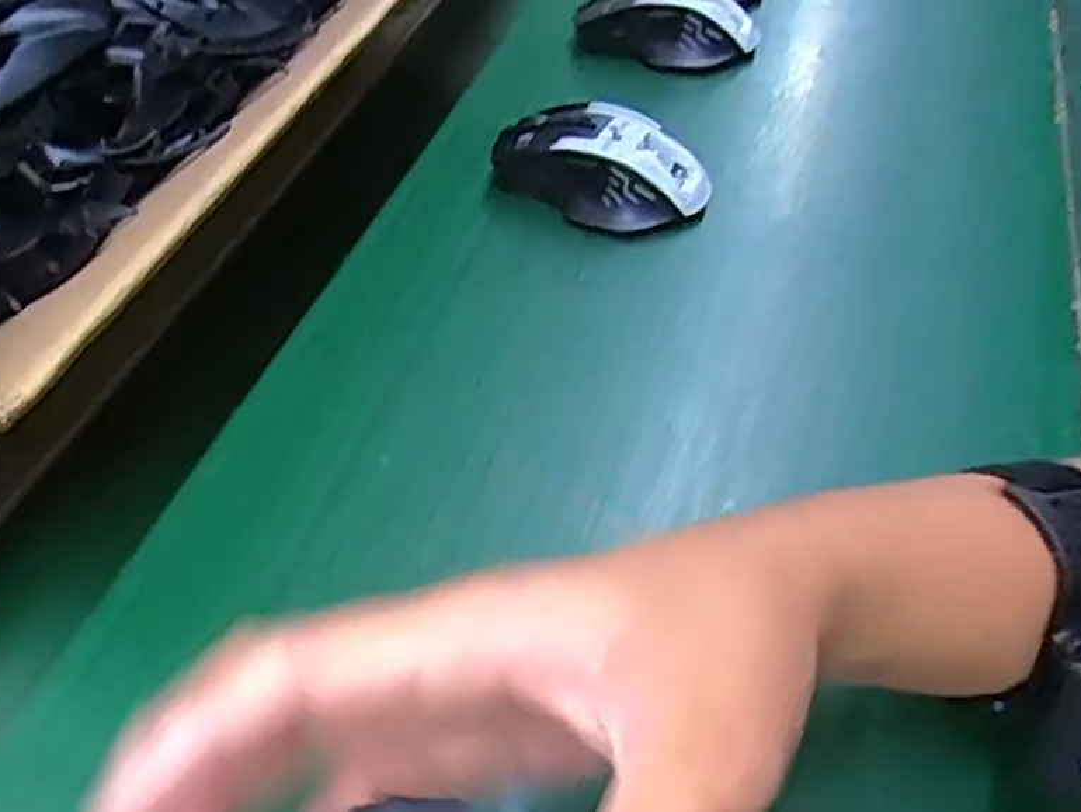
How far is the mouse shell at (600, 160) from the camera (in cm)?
49.8
